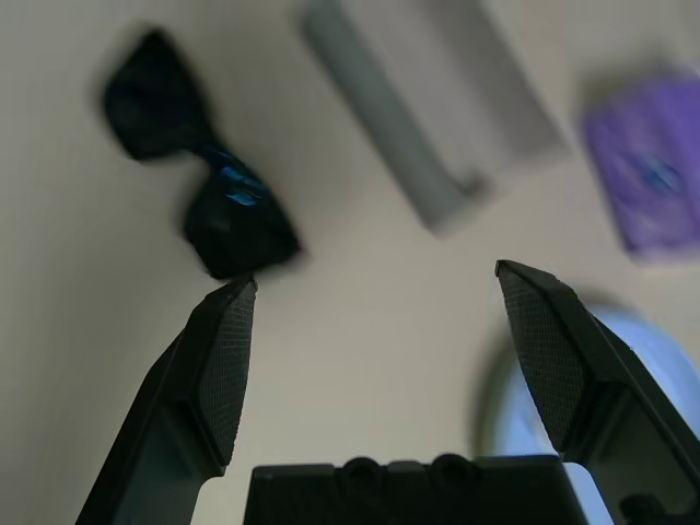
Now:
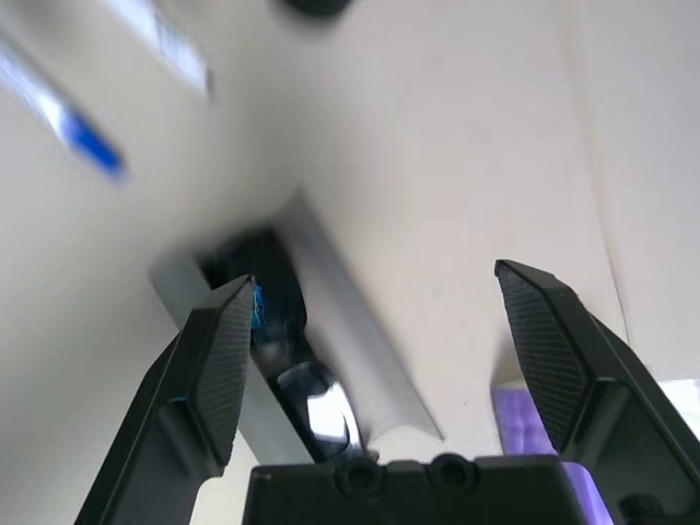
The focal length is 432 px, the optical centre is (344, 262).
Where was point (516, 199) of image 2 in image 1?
out of view
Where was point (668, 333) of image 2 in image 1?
out of view
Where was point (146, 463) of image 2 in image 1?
on the gripper
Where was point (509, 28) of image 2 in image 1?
out of view
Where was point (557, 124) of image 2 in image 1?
out of view
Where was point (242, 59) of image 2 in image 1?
out of view
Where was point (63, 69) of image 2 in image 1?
out of view
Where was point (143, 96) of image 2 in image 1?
out of view
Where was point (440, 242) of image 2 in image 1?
out of view
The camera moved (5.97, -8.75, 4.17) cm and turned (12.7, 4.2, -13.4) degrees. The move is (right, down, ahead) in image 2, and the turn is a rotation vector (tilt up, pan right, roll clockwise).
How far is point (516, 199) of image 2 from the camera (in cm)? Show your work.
In image 1: out of view, so can't triangulate
Depth by eye ≈ 36.0 cm
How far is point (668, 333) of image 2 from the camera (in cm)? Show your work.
In image 1: out of view, so can't triangulate
Depth by eye ≈ 40.8 cm
